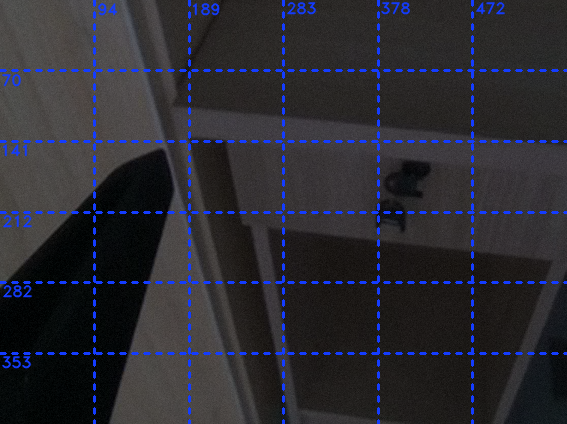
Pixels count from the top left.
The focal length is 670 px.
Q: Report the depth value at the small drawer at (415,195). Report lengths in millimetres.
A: approx. 456 mm
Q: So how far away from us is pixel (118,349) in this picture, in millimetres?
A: approx. 109 mm
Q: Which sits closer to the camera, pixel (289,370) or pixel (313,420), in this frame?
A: pixel (289,370)
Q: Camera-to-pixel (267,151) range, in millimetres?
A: approx. 475 mm
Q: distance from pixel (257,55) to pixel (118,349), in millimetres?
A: approx. 392 mm
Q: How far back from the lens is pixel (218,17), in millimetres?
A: approx. 509 mm
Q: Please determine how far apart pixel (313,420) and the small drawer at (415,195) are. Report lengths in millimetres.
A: approx. 513 mm
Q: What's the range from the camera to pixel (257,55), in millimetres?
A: approx. 478 mm
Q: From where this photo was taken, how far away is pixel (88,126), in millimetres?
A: approx. 482 mm
